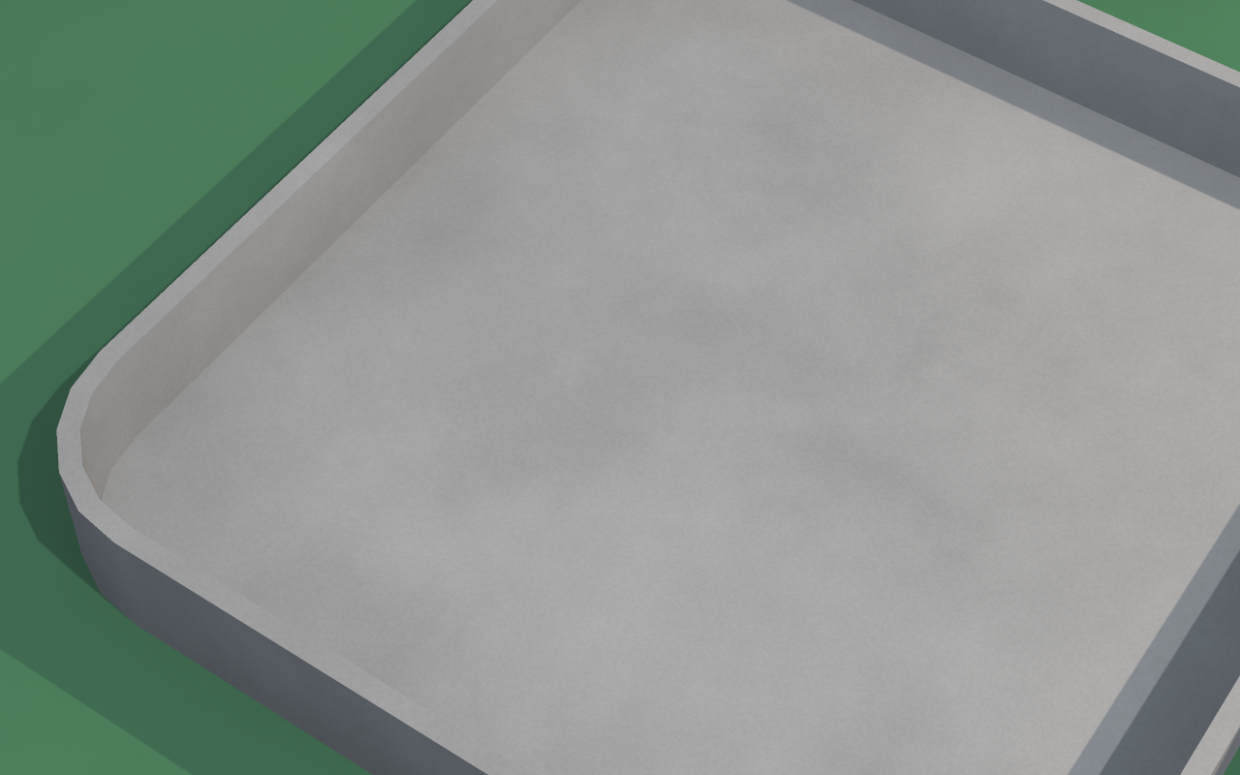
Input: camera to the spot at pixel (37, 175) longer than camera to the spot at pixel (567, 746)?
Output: Yes
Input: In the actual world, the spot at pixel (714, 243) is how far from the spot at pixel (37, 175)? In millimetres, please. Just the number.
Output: 164
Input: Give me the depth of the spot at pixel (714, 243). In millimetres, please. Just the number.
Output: 561
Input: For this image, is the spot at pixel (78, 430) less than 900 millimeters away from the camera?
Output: Yes
